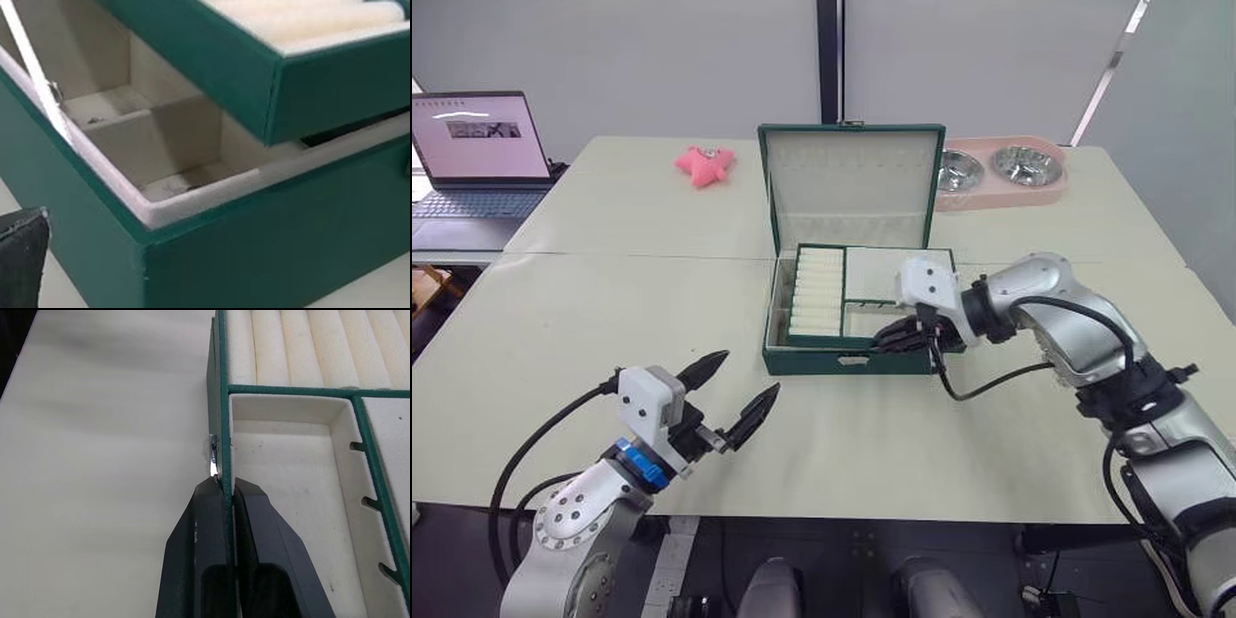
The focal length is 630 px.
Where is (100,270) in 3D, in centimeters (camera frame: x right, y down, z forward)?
(-3.0, 3.3, 17.9)

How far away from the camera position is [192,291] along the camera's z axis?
0.168 meters

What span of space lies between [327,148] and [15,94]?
103 millimetres

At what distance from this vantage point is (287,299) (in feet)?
0.649

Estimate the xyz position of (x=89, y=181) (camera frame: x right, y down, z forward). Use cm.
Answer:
(-3.1, 0.7, 16.8)

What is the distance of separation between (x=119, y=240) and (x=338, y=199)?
0.226 ft

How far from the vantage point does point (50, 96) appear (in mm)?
188

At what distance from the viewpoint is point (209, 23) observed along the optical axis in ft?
0.531

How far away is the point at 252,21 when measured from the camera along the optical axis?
16.9 cm

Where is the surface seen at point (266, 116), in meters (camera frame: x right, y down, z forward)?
(0.014, -0.009, 0.150)

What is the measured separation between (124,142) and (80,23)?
8.5 centimetres

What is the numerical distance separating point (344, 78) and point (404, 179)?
0.207 ft

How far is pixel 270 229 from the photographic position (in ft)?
0.578

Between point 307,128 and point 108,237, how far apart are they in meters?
0.059

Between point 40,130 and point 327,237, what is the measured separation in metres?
0.094

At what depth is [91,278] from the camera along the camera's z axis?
0.191 metres

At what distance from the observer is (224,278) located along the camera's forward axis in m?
0.174

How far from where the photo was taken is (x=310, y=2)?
7.28 inches
